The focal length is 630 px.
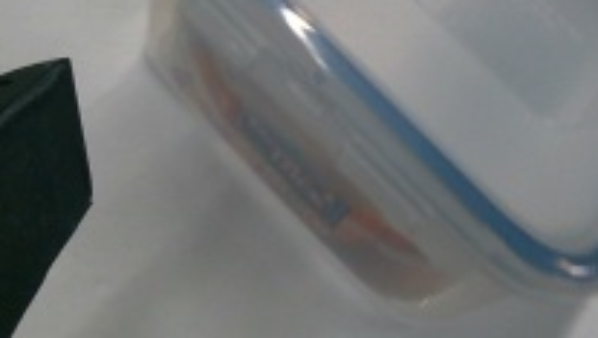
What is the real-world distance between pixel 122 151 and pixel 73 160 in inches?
2.86

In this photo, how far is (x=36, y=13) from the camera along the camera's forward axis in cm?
17.5

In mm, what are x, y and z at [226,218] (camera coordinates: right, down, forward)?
(-19, 12, 166)

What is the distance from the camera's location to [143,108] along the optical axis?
172 mm

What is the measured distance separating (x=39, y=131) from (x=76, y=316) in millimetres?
75

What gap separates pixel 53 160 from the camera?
0.291ft

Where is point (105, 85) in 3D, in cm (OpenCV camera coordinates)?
(-5.3, -2.3, 17.2)

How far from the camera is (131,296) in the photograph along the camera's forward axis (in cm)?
15.2

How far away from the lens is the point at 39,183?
85mm

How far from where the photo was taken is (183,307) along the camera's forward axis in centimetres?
15.4

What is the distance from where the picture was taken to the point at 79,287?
14.9cm

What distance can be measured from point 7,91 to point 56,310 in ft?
0.253

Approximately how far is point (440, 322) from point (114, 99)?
10.6cm

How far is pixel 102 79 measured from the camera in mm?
172

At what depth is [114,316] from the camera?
14.9cm

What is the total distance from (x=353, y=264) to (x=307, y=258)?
12 mm

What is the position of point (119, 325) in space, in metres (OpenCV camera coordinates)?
(-0.041, 0.035, 0.149)

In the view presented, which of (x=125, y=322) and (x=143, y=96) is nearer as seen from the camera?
(x=125, y=322)
